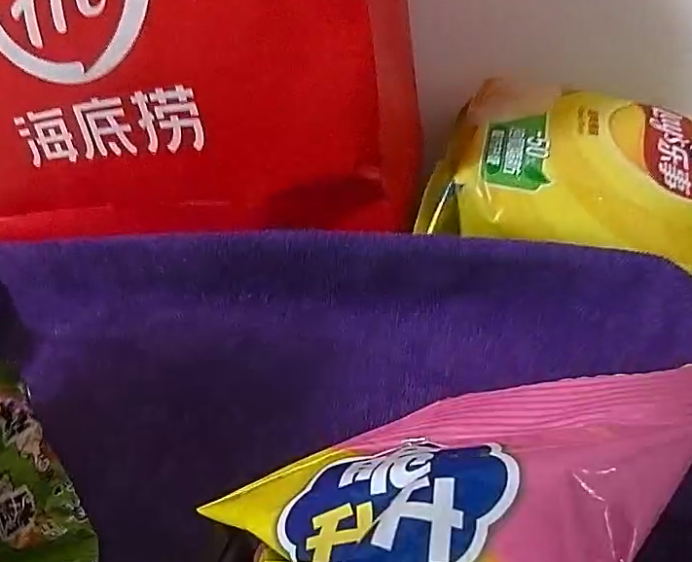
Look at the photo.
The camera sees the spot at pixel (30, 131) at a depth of 9 inches.
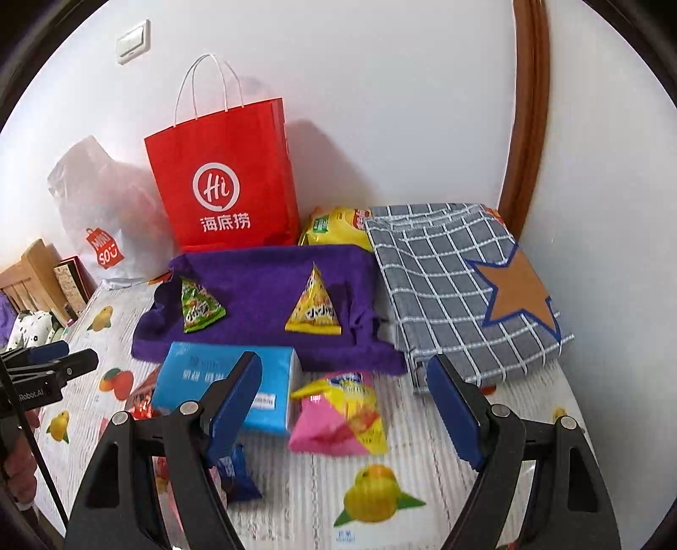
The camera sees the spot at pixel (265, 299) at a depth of 15 inches.
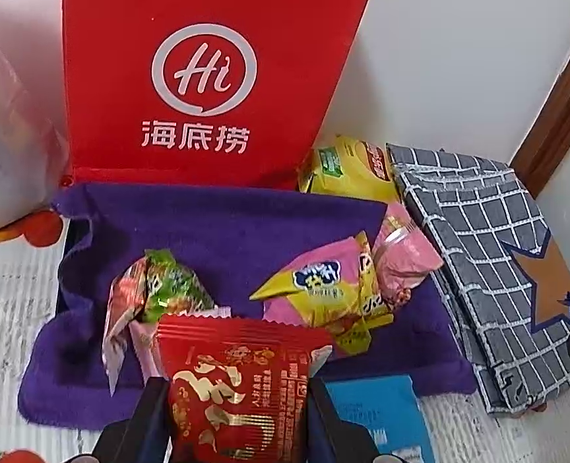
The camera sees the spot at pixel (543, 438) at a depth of 13 inches.
